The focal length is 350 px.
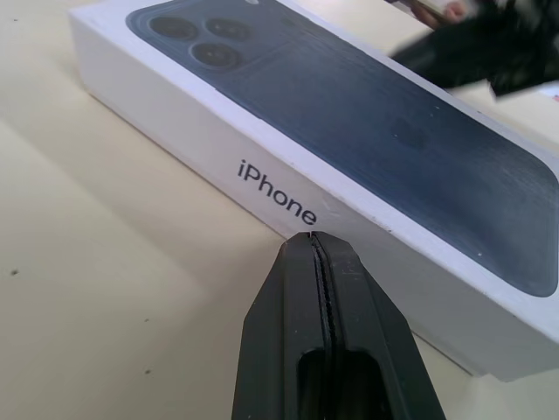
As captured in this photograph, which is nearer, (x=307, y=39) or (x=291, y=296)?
(x=291, y=296)

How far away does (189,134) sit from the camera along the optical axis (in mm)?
108

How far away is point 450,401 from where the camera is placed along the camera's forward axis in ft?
0.324

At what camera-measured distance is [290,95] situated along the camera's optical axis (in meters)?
0.109

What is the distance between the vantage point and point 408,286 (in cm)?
9.3

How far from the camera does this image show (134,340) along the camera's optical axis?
84mm

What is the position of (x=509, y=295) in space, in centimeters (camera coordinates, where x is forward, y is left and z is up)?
(8.2, -5.6, -2.0)

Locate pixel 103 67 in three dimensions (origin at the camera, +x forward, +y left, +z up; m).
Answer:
(0.114, 0.059, 0.048)

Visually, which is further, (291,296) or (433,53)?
(433,53)

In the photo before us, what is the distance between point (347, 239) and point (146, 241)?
0.189 feet

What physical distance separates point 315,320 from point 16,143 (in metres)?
0.108

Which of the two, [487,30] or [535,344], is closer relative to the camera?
[535,344]

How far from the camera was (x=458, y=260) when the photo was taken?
0.084 meters

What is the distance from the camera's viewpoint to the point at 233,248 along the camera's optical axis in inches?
4.29

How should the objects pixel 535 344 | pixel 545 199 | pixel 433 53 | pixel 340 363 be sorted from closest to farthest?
pixel 340 363 → pixel 535 344 → pixel 545 199 → pixel 433 53

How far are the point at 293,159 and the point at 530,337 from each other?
72 mm

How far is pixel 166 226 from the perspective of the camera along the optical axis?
106 millimetres

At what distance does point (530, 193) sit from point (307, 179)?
8.4cm

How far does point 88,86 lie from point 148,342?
9.7 cm

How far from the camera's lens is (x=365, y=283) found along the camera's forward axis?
0.227 ft

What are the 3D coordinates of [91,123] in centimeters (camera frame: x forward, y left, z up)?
(12.1, 6.7, 3.1)

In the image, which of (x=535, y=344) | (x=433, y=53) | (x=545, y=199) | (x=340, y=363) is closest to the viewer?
(x=340, y=363)
